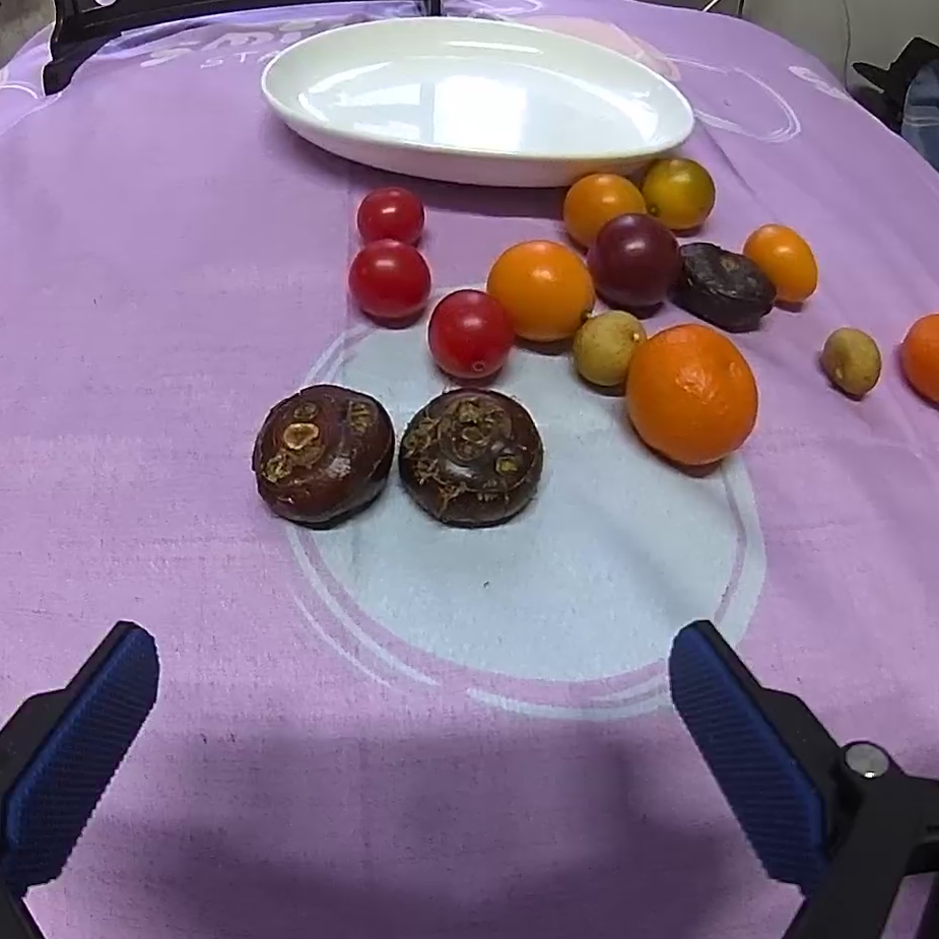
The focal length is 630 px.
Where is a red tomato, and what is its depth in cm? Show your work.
Location: (469, 329)
Endpoints: (427, 334), (514, 334)
Span in pixels = 514 − 427 = 87 px
Real span ≈ 2.9 cm
Distance from the camera = focal length × real span ÷ span in pixels = 630 × 2.9 ÷ 87 = 21.0 cm
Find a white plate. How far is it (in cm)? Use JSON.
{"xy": [463, 101], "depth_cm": 34.8}
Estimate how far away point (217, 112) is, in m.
0.344
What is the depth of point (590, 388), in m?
0.216
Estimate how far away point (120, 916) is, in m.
0.113
